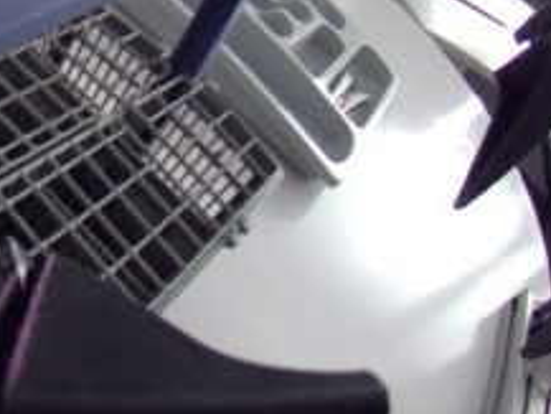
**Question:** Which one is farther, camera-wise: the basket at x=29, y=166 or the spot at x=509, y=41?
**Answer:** the spot at x=509, y=41

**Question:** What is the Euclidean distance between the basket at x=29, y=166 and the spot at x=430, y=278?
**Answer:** 44.4 cm

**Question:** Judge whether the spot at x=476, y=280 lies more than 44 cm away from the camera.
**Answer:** yes

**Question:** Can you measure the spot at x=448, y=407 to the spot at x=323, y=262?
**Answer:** 17.7 cm

